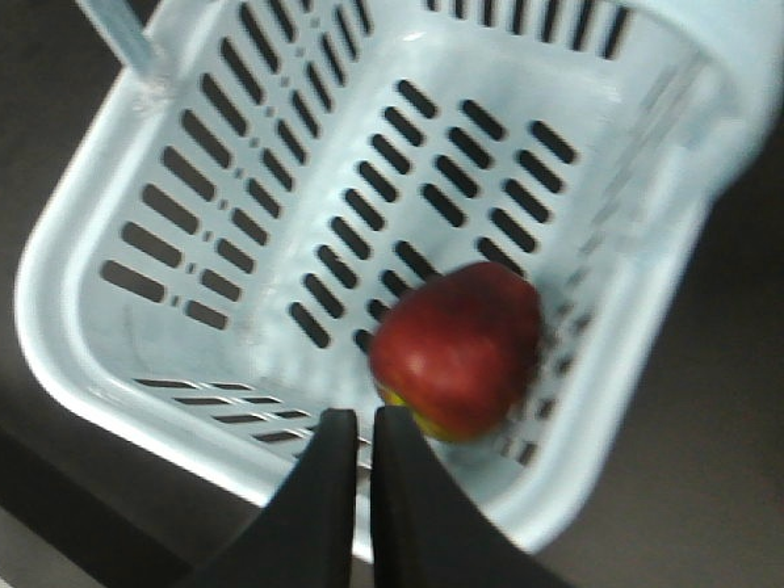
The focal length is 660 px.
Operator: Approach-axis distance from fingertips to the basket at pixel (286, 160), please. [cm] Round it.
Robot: 24 cm.
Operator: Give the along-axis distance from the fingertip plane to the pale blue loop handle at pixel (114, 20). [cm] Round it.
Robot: 11 cm.
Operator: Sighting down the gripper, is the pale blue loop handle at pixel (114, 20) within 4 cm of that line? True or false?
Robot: False.
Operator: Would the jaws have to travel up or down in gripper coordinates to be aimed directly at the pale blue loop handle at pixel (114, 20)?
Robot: Up.
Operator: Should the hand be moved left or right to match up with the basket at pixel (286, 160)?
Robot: Left.
